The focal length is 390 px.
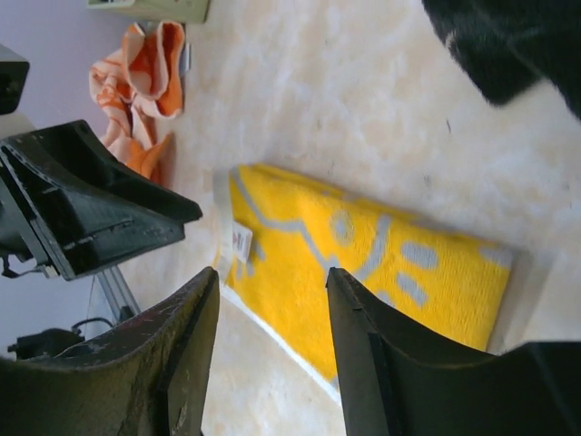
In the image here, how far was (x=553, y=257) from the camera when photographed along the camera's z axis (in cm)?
17.2

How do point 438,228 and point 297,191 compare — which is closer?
point 438,228

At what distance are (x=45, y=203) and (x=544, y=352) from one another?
28.1cm

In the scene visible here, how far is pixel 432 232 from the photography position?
0.644ft

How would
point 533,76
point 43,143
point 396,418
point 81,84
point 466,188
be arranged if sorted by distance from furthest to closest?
1. point 81,84
2. point 43,143
3. point 466,188
4. point 533,76
5. point 396,418

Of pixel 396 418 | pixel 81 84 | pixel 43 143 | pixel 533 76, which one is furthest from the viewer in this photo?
pixel 81 84

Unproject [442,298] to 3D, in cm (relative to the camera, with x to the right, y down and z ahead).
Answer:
(7.3, 3.9, 18.8)

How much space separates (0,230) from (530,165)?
327mm

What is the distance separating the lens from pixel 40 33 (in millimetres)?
597

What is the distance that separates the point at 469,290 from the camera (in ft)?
0.59

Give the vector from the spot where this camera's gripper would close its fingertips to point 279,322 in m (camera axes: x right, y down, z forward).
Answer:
(-0.003, 0.057, 0.148)

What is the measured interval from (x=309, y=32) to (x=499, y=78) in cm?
17.3

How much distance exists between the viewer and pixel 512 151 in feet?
0.62

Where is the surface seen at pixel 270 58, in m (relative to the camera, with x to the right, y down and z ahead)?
(-0.018, -0.143, 0.351)

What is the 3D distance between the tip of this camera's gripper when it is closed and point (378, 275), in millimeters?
88

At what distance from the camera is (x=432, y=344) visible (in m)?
0.08

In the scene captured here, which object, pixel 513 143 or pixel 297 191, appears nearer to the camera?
pixel 513 143

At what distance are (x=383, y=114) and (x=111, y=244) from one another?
0.20m

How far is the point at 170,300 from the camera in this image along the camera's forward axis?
0.352ft

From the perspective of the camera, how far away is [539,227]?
6.98 inches

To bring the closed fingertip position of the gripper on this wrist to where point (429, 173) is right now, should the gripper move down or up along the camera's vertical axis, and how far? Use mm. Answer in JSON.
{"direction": "up", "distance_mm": 46}

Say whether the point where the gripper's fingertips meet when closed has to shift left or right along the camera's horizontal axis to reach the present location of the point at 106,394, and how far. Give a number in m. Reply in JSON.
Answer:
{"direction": "left", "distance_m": 0.019}

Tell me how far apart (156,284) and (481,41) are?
47.8 cm

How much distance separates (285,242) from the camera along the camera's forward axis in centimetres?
29.3

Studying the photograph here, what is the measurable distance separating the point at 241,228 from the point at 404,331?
261 millimetres

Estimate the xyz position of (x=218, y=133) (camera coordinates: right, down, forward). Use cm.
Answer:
(-7.7, -8.9, 41.8)

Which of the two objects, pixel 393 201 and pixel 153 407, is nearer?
pixel 153 407
